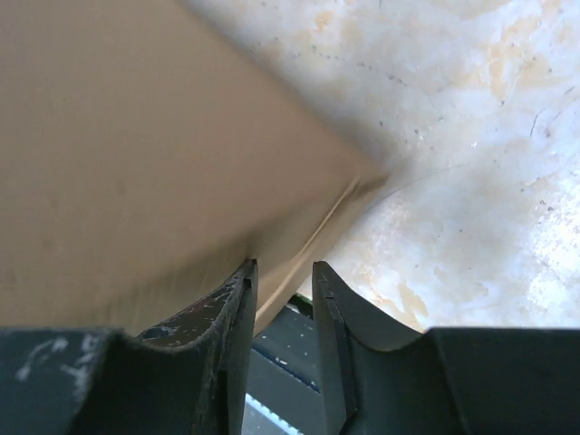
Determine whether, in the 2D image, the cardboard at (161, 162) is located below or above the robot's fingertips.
Above
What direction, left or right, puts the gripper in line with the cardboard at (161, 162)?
Left
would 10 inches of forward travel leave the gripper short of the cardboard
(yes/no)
No
